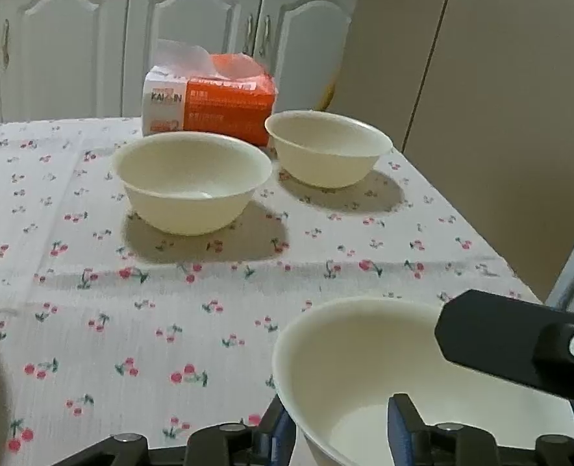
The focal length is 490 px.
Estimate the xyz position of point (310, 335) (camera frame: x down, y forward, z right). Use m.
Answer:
(0.033, 0.153, 0.007)

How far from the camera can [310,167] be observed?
366 mm

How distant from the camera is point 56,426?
0.17m

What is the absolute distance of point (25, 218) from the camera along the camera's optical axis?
0.29m

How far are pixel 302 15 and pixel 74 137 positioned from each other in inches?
41.81

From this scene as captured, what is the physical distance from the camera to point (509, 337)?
0.08 meters

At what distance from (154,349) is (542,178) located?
485mm

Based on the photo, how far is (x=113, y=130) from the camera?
1.423 feet

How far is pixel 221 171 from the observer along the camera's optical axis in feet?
1.13

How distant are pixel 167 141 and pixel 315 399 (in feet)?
0.79

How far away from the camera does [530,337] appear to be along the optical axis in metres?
0.08

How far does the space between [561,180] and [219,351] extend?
0.45 meters

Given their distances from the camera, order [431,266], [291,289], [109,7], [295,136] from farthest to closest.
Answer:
[109,7] → [295,136] → [431,266] → [291,289]

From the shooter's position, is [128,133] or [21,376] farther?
[128,133]

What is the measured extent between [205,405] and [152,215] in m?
0.13

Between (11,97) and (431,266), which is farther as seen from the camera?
(11,97)

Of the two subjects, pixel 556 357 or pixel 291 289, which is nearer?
pixel 556 357

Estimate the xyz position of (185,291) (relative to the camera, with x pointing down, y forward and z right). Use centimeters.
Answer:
(3.0, 25.3, -5.5)

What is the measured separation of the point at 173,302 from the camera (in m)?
0.24

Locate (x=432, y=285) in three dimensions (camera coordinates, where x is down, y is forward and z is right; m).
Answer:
(0.032, 0.291, 0.091)

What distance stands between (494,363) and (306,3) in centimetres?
138.2

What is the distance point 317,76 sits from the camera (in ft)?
4.66

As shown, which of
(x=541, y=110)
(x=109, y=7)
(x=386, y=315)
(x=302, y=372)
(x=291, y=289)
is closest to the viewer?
(x=302, y=372)
